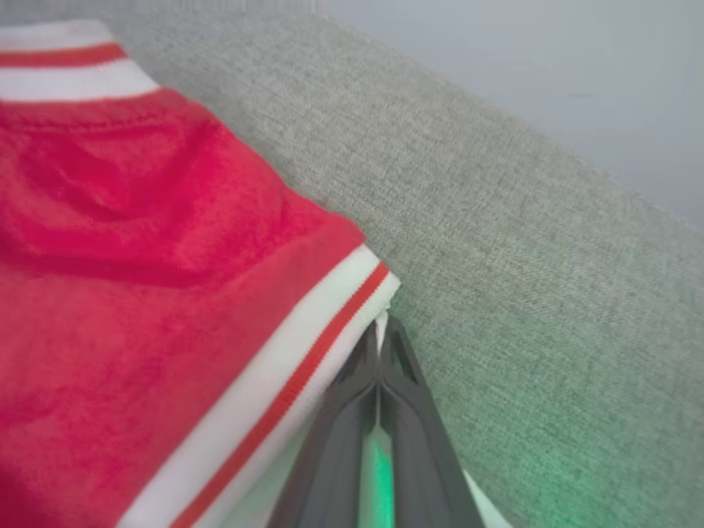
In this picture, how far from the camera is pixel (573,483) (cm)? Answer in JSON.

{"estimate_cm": 8.9}

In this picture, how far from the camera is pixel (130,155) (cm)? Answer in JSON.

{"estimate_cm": 10.6}

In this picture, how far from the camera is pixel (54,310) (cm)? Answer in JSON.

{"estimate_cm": 9.2}

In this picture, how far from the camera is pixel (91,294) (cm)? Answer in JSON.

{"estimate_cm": 9.3}

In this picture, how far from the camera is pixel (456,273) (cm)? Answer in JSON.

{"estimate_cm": 10.8}

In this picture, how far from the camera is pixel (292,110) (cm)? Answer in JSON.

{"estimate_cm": 12.6}

